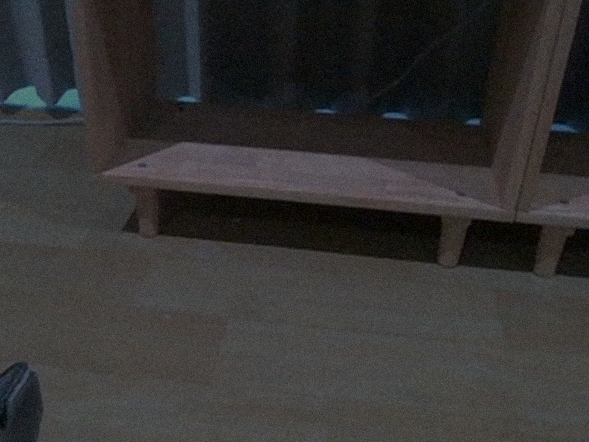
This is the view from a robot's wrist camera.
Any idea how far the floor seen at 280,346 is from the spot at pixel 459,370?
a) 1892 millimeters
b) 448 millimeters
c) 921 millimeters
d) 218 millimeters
d
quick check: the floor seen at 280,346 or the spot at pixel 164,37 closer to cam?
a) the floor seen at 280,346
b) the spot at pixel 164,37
a
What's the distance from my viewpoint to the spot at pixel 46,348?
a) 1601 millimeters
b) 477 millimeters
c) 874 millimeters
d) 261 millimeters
c
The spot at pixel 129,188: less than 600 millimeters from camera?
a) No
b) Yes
a
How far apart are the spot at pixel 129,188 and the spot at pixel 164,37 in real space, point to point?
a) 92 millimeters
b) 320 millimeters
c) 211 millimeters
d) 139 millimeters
b
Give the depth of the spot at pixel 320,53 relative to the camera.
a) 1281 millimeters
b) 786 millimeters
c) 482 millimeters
a
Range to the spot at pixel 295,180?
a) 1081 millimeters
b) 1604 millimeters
a
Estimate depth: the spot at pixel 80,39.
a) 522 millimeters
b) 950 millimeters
b
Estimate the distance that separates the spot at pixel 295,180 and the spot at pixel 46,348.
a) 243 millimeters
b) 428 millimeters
b
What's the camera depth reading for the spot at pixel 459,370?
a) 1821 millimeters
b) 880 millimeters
b
